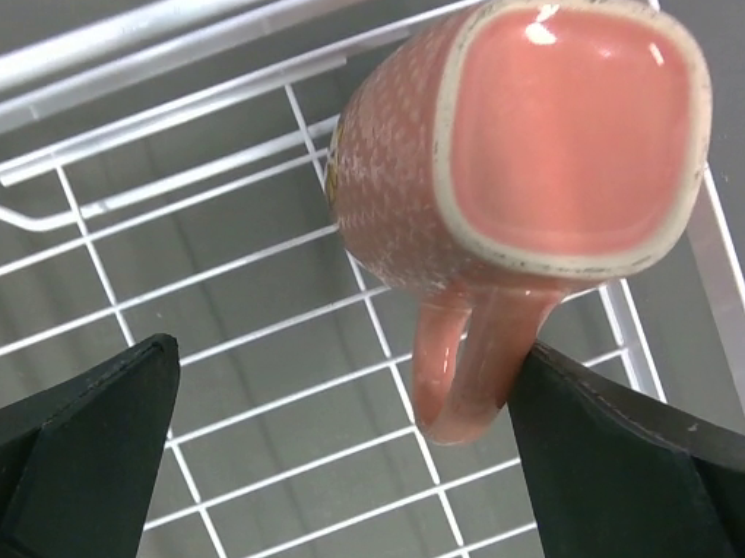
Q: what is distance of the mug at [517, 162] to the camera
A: The depth is 9.8cm.
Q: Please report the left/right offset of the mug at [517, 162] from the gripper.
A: Maybe 3.0cm to the right.
